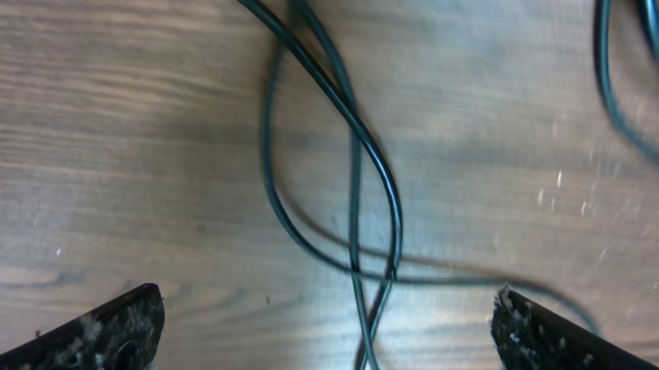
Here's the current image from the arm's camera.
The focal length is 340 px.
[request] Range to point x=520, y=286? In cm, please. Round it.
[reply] About 17 centimetres from the camera.
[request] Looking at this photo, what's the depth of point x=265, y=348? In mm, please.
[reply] That's 201 millimetres.
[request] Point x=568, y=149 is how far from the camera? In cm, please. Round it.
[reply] Around 14 centimetres.
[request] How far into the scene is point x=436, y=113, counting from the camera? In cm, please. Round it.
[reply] Roughly 14 centimetres from the viewpoint.
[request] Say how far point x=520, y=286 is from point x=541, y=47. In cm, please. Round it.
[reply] About 11 centimetres apart.
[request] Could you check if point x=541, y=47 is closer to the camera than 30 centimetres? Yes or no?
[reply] Yes
